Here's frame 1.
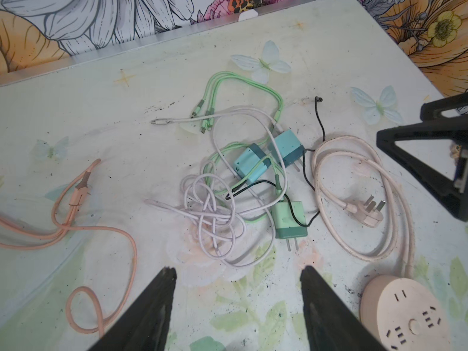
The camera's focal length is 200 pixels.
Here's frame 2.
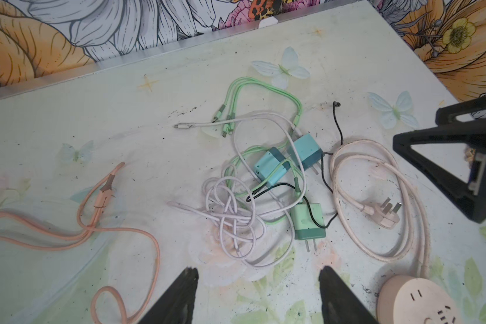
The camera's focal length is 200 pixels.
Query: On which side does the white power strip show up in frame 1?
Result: right
